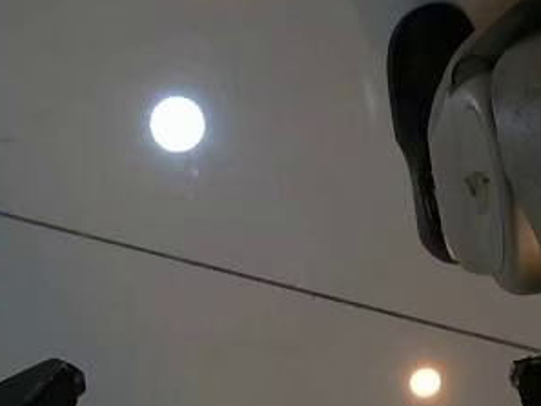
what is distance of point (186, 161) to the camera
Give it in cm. 62.6 centimeters
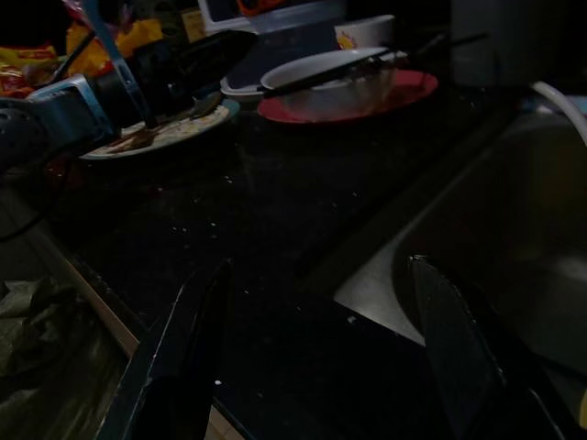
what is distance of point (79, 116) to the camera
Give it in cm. 31.2 centimeters
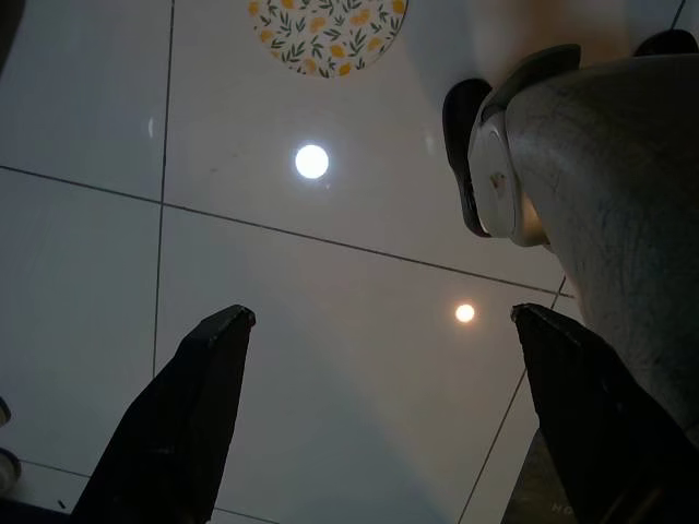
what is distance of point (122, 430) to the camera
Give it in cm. 6.9 centimeters
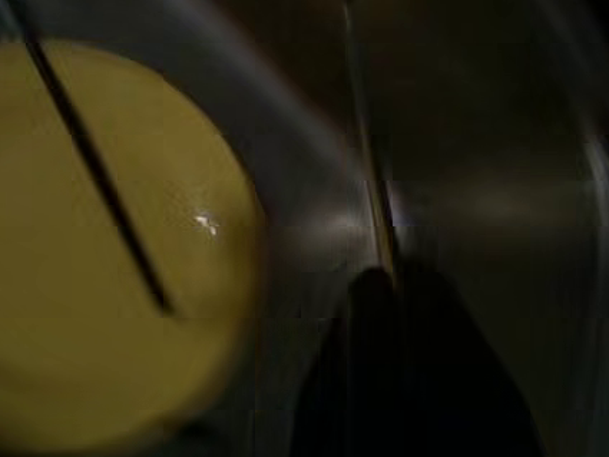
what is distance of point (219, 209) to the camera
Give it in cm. 34.3 centimeters
